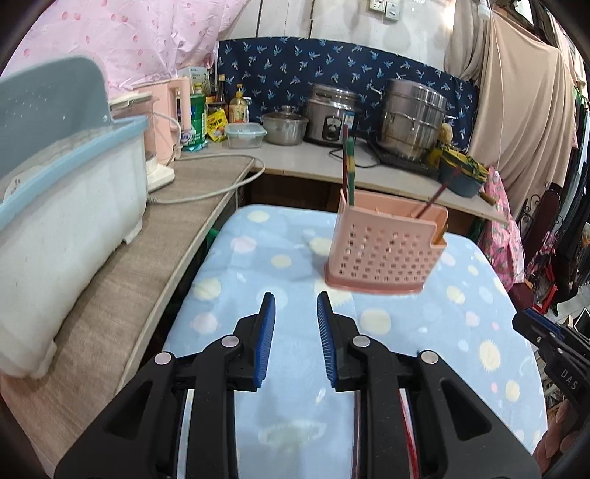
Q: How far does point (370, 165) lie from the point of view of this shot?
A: About 79.4 centimetres
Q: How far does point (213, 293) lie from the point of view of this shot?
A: About 32.4 centimetres
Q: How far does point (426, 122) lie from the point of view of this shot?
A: About 68.2 centimetres
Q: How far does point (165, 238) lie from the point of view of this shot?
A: About 31.3 centimetres
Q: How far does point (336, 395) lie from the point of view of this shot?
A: About 22.2 centimetres
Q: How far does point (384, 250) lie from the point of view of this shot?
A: About 30.7 centimetres
